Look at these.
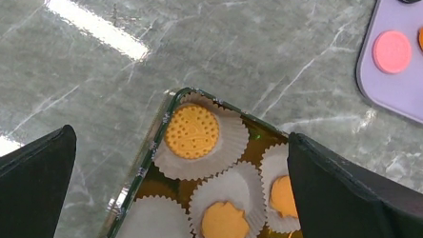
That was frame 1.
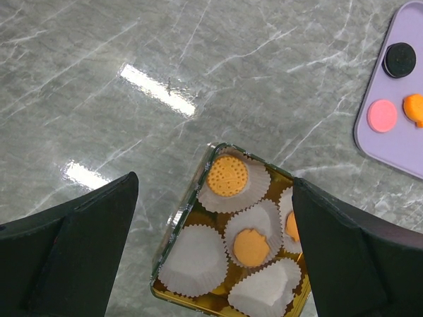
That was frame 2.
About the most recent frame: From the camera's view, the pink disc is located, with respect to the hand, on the right.
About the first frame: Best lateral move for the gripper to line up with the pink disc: right.
